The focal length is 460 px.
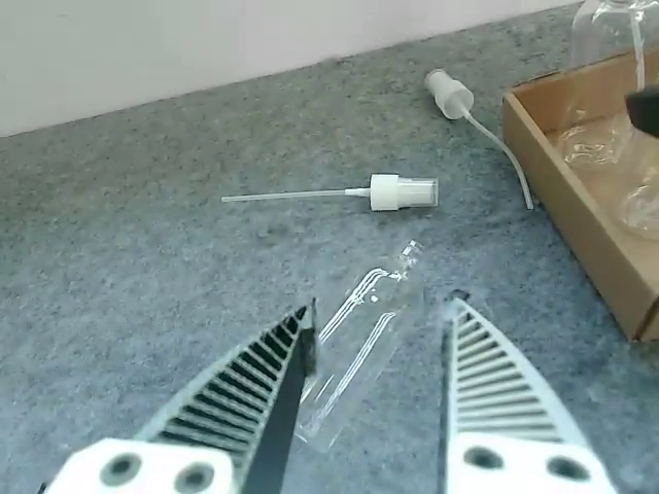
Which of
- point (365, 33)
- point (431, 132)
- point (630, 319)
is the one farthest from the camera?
point (365, 33)

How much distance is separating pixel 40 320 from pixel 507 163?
318 mm

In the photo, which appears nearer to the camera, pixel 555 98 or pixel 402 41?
pixel 555 98

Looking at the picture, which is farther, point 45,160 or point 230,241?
point 45,160

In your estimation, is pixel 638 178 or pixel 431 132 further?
pixel 431 132

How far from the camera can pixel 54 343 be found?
0.954 feet

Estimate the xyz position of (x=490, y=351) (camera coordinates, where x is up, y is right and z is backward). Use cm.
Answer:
(-2.3, 3.6, -10.4)

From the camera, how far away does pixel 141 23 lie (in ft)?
1.306

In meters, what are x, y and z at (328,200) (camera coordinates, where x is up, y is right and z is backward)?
(0.031, 0.000, -0.311)

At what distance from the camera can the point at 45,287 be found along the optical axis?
0.323m

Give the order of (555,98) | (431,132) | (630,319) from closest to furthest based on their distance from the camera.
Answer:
(630,319), (555,98), (431,132)

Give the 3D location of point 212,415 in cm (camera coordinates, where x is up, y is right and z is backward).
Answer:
(-3.3, -2.3, -9.0)

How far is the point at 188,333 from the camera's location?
0.889 feet

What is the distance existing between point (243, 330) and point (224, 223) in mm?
89

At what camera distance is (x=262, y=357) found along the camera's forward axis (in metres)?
0.109

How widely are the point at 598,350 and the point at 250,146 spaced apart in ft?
0.894

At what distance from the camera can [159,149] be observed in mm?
394

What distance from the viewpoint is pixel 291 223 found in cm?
30.6

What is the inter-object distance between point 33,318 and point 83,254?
5.3 centimetres

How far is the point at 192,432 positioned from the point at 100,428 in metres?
0.198

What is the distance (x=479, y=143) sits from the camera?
0.311 metres

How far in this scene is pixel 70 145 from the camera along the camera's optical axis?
432 millimetres

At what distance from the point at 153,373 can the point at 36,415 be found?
0.071 metres
